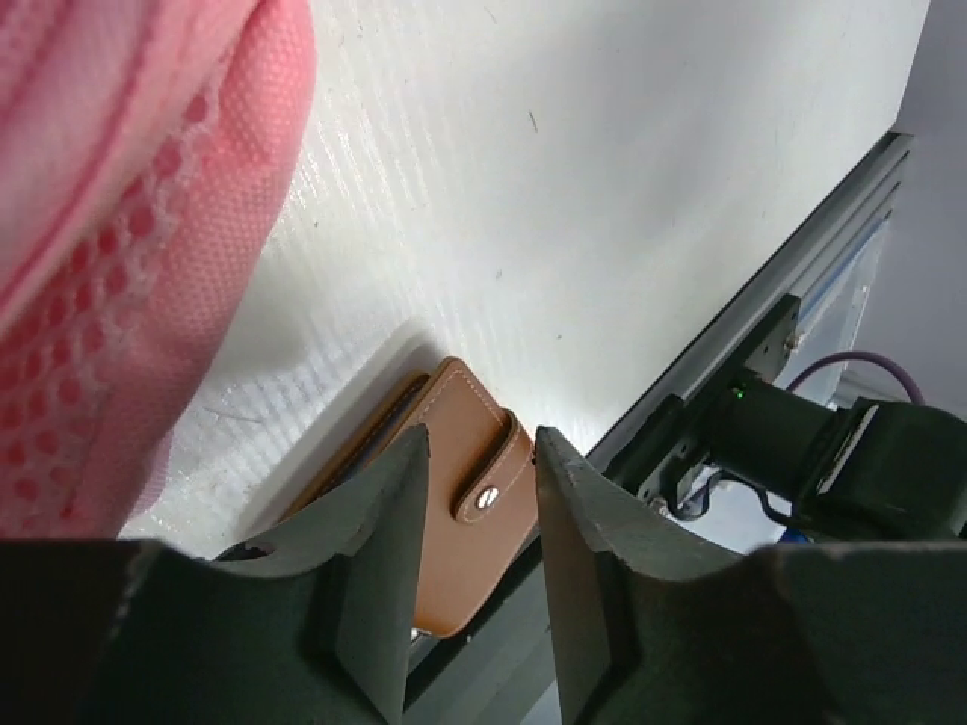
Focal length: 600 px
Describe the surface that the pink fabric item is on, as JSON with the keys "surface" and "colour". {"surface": "flat tabletop", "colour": "white"}
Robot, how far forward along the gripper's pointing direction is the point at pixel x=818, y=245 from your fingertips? About 26.1 centimetres, forward only.
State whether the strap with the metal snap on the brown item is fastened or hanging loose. fastened
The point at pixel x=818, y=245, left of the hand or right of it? Right.
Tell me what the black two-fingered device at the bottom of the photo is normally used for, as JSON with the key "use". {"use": "gripping and picking up objects"}
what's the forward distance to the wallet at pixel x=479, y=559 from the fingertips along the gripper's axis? Approx. 0.7 centimetres.
